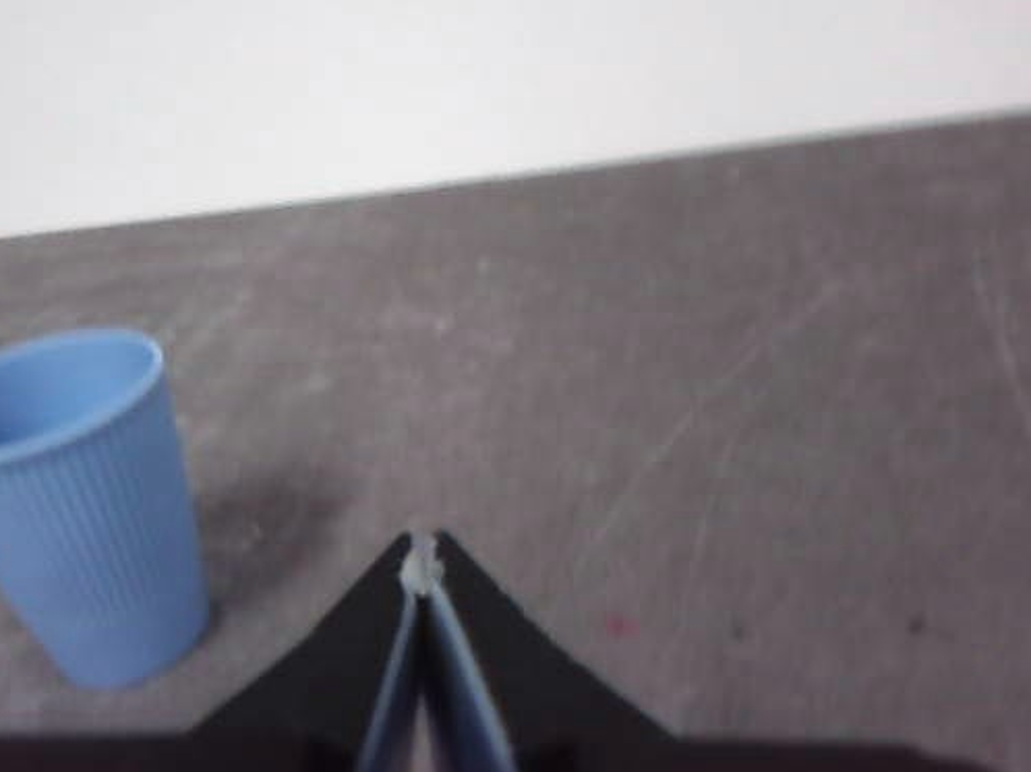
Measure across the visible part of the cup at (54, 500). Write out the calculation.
Real span ≈ 12.1 cm
Edge pixels: (21, 344), (94, 688)
Apparent span = √((94 − 21)² + (688 − 344)²) = 352 px
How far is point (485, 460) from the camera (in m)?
0.410
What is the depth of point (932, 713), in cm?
26.2
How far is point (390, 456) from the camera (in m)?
0.427
